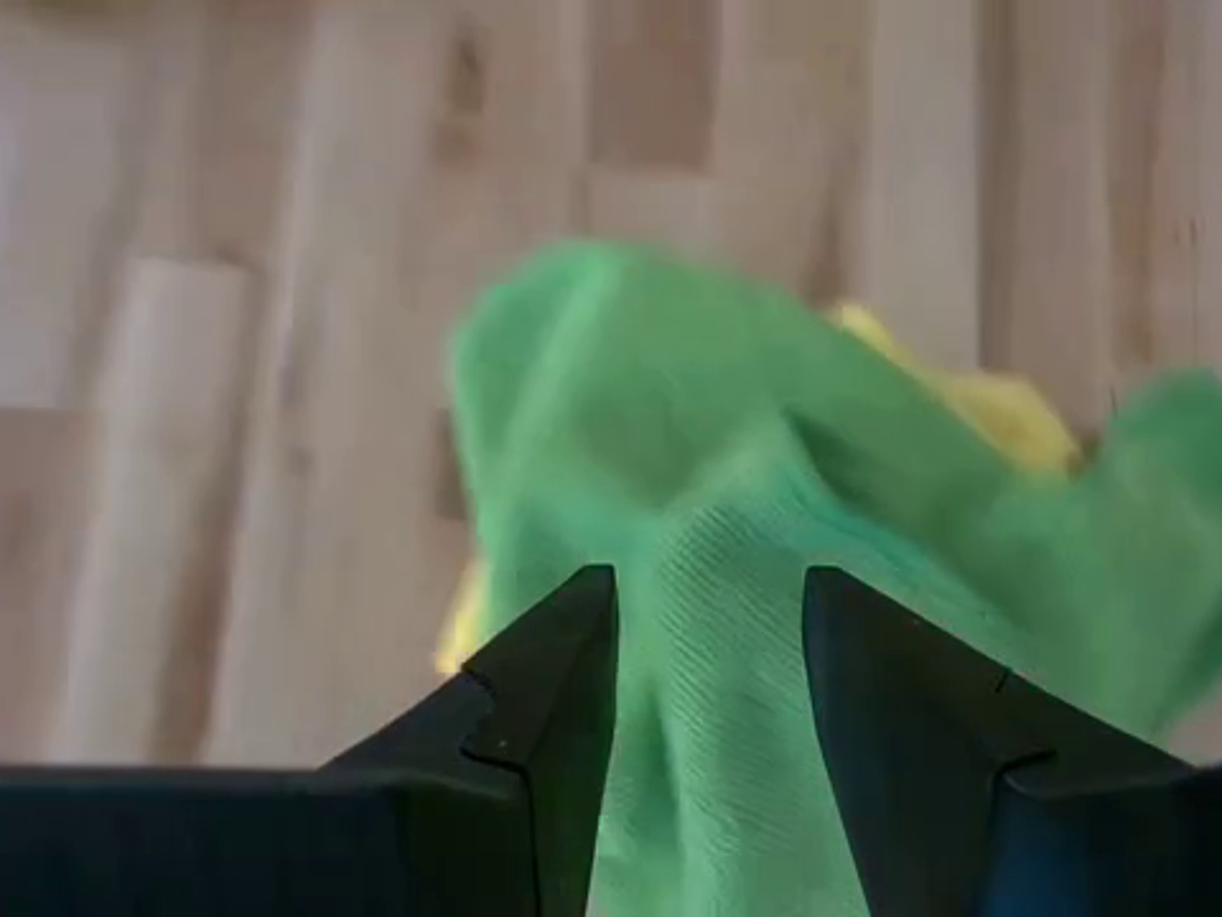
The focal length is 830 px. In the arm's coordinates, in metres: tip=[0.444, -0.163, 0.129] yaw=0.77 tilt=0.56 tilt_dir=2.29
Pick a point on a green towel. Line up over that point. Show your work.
Green towel: pixel (703, 447)
Where the gripper would land: (683, 623)
Error right in the picture: about 0.007 m
Error up in the picture: about 0.043 m
Picture right, in the arm's axes = (cos(yaw), sin(yaw)) = (cos(0.77), sin(0.77)) = (0.718, 0.696)
Picture up, in the arm's axes = (-sin(yaw), cos(yaw)) = (-0.696, 0.718)
Move = error right * picture right + error up * picture up = 0.007 * (0.718, 0.696) + 0.043 * (-0.696, 0.718) = (-0.025, 0.036) m
New position = tip + move = (0.444, -0.163) + (-0.025, 0.036) = (0.419, -0.127) m
Length of the move = sqrt((-0.025)^2 + 0.036^2) = 0.044 m
Lined up before the move (within 0.02 m)? 0.044 >= 0.02, so no
